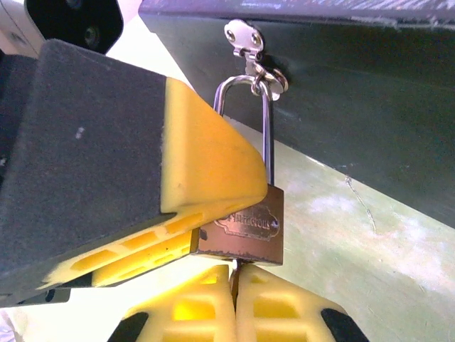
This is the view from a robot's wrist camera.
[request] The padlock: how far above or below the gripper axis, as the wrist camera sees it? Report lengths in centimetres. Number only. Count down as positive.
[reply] -1.9
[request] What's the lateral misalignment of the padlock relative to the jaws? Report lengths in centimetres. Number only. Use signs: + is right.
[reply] +0.4
